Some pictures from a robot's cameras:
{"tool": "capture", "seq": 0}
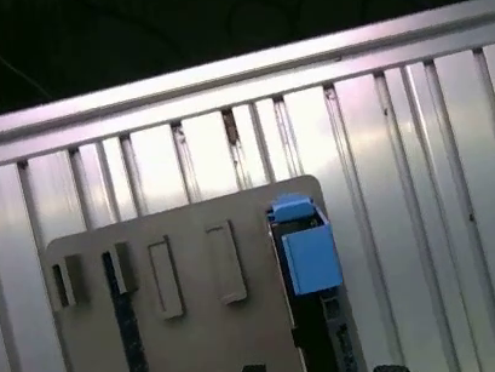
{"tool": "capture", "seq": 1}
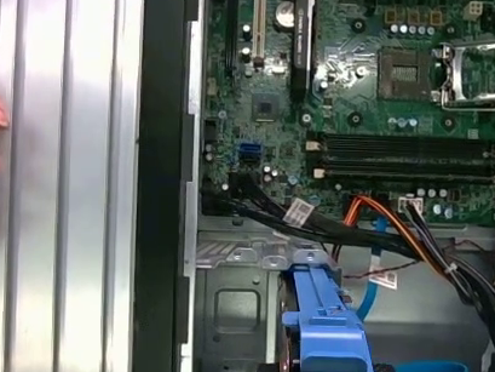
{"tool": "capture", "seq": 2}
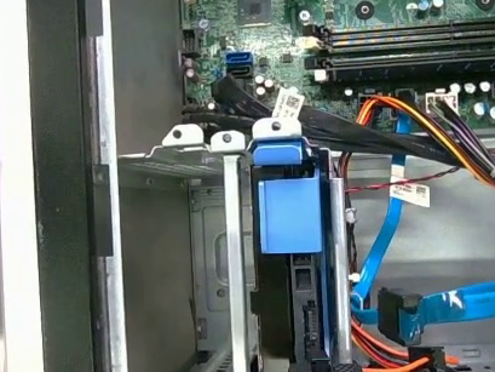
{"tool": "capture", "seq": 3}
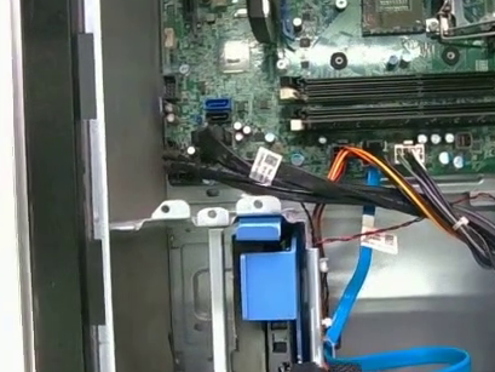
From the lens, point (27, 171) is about 18 cm away.
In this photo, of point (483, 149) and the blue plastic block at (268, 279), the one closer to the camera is the blue plastic block at (268, 279).
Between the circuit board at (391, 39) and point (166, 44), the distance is 15 cm.
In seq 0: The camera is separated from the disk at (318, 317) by 20 cm.
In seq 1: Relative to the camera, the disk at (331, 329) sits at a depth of 13 cm.
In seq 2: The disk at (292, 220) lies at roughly 17 cm from the camera.
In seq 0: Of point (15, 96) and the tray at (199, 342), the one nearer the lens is the tray at (199, 342).
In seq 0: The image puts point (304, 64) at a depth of 38 cm.
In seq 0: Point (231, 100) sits 37 cm from the camera.
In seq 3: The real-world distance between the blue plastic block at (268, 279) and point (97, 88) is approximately 10 cm.
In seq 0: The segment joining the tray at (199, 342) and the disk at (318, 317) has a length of 17 cm.
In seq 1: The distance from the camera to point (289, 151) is 38 cm.
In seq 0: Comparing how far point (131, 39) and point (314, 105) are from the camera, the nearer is point (314, 105).
